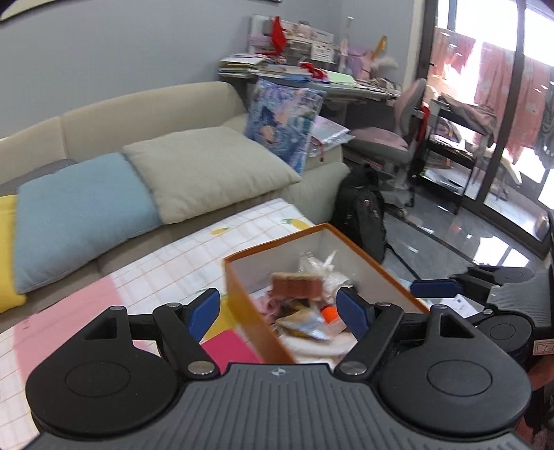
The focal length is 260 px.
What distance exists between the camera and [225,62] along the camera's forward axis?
1.27 metres

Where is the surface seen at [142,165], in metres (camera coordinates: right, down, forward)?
(-0.378, -0.181, 0.633)

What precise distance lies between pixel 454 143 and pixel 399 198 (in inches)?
27.50

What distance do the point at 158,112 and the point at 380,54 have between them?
173.1cm

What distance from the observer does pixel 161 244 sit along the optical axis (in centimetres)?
58.2

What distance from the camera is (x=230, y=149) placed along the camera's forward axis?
29.45 inches

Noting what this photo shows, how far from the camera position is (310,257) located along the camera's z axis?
50.8 centimetres

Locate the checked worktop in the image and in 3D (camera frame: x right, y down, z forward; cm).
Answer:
(180, 256), at (-20.7, 5.5, 51.8)

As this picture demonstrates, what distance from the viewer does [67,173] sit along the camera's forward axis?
0.54m

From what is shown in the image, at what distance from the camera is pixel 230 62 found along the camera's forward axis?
1.25 meters

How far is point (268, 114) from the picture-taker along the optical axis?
88.8 centimetres

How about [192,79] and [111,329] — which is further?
[192,79]

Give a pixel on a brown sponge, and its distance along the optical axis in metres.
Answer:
(296, 286), 0.344 metres

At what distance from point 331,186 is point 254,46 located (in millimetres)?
1114

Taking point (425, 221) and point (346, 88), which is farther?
point (425, 221)

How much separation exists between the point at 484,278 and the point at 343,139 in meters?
0.97

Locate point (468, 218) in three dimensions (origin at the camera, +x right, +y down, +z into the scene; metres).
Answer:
(1.481, -0.093, 1.605)

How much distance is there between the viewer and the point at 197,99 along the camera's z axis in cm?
116.1

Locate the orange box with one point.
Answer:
(258, 308)

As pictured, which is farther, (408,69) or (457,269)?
(408,69)
